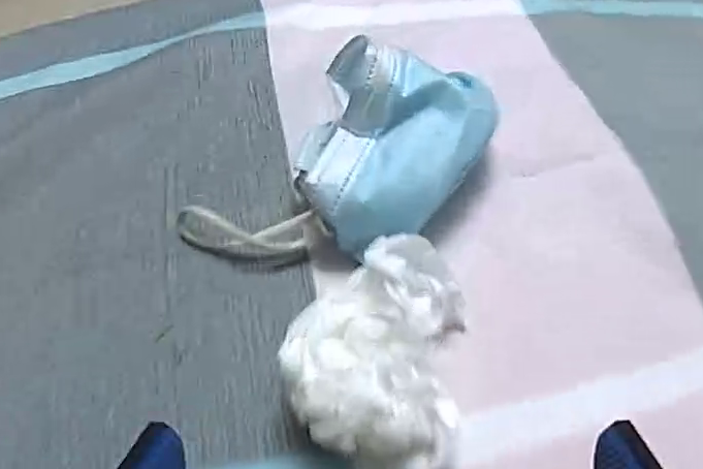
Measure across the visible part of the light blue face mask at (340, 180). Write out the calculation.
Actual size ≈ 8.7 cm
Edge pixels: (263, 259), (447, 73)
Size in pixels = √((447 - 263)² + (259 - 73)²) = 262 px
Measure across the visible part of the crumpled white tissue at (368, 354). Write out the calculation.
Actual size ≈ 4.0 cm
Edge pixels: (279, 349), (433, 359)
Size in pixels = √((433 - 279)² + (359 - 349)²) = 154 px
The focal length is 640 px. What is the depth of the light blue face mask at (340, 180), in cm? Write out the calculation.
Distance = focal length · actual size / size in pixels = 640 · 8.7 / 262 = 21.3 cm
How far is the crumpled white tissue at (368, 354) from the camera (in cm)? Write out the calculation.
Distance = focal length · actual size / size in pixels = 640 · 4.0 / 154 = 16.6 cm
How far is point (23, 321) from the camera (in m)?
0.189
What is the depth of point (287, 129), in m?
0.244
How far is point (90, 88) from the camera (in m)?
0.254
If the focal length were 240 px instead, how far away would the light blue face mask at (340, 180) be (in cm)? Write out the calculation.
Distance = focal length · actual size / size in pixels = 240 · 8.7 / 262 = 8.0 cm
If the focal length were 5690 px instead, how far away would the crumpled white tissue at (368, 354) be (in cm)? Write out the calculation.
Distance = focal length · actual size / size in pixels = 5690 · 4.0 / 154 = 147.8 cm
